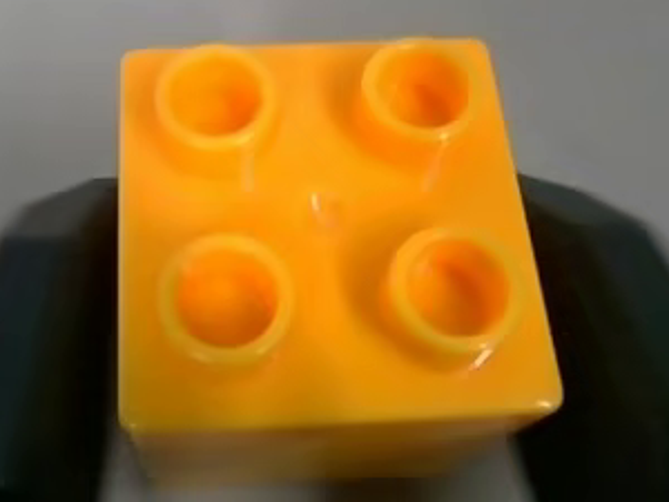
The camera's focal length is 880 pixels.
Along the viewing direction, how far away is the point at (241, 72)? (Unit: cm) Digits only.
8.0

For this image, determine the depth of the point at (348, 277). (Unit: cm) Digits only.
7.7

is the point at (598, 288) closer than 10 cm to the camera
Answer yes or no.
Yes.

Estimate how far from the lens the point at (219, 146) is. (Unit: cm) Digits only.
7.5

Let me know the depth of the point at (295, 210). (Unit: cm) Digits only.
7.8

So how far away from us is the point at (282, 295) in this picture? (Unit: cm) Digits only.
7.2

